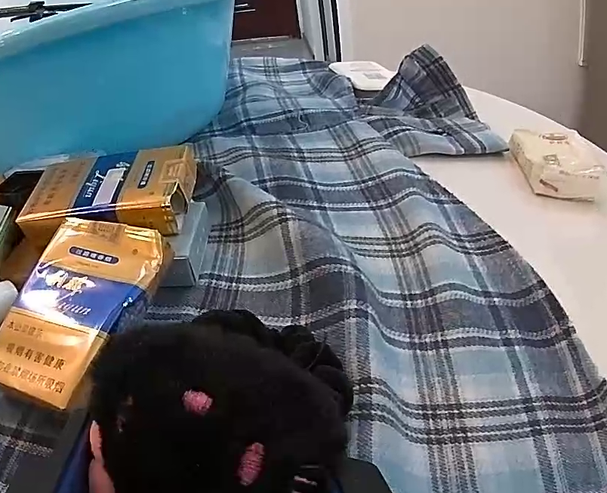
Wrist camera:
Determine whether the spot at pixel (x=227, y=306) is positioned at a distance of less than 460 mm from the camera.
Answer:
yes
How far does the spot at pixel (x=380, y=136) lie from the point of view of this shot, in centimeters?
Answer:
31.6
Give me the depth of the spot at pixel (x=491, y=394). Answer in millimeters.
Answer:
158
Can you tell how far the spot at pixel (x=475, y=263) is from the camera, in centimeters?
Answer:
21.8
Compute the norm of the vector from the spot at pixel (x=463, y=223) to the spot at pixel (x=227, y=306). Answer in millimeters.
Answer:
135
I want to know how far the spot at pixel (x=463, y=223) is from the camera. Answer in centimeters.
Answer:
24.3
